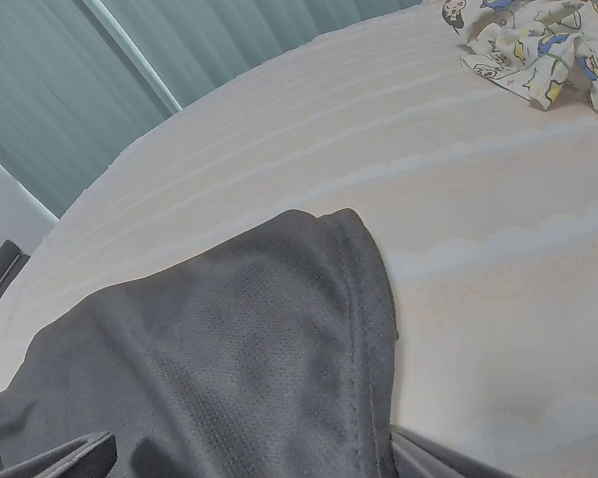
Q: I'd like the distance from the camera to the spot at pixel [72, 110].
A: Approx. 52.4 in.
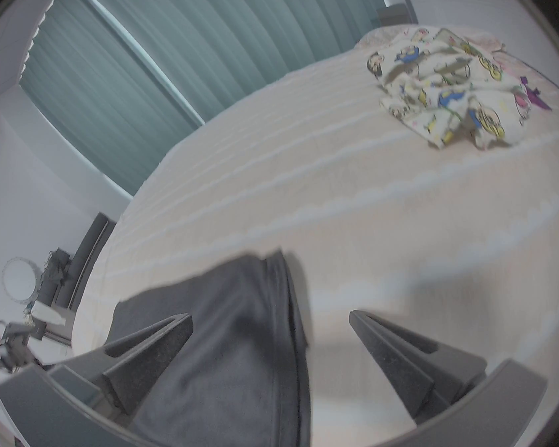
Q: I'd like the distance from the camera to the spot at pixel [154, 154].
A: Approx. 58.8 in.
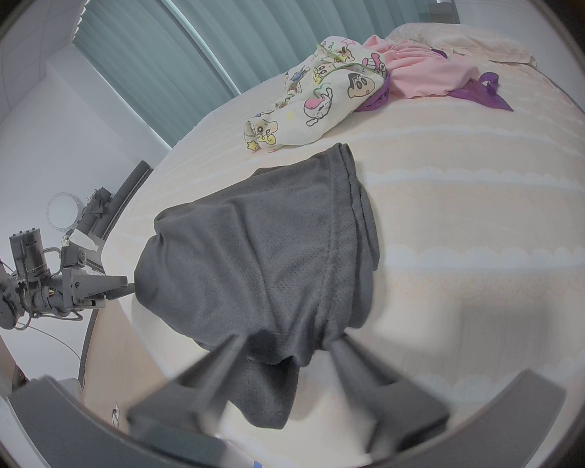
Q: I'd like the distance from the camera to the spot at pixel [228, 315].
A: Approx. 5.2 in.
